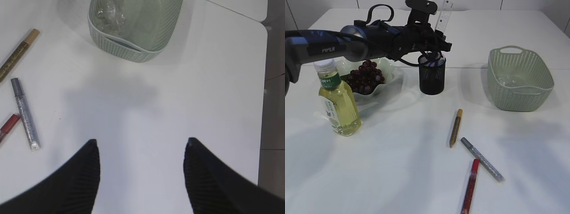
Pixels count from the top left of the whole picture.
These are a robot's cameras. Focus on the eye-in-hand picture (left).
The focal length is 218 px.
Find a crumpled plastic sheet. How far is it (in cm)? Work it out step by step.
Location: (109, 13)
Edges: (96, 16), (123, 16)
Size in pixels = 123 - 96 = 27 px
Physical size: about 5.2 cm
Depth = focal length * physical size / size in pixels = 218 * 5.2 / 27 = 42.0 cm
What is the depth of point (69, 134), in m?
0.397
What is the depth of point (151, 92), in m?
0.458
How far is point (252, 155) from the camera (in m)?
0.489
